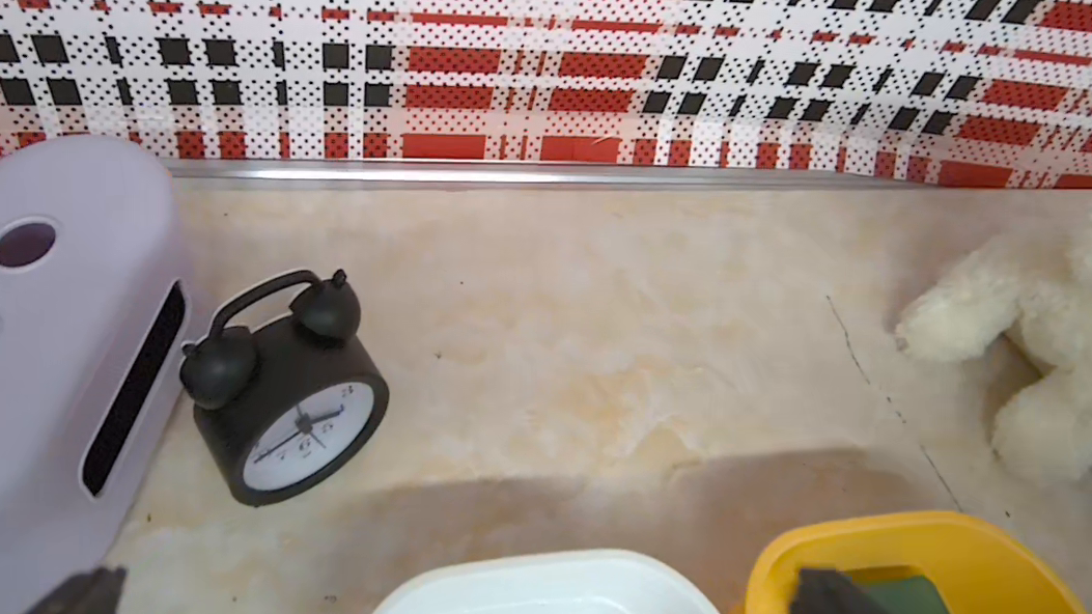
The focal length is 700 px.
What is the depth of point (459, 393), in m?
0.415
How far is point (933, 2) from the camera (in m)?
0.517
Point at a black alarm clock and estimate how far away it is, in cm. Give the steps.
Location: (288, 390)
Edge pixels: (199, 427), (364, 349)
Span in the image = sqrt((364 - 199)^2 + (427 - 349)^2) = 183 px
Physical span ≈ 8.1 cm
Depth = focal length * physical span / span in the image = 700 * 8.1 / 183 = 31.0 cm
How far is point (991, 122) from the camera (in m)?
0.600
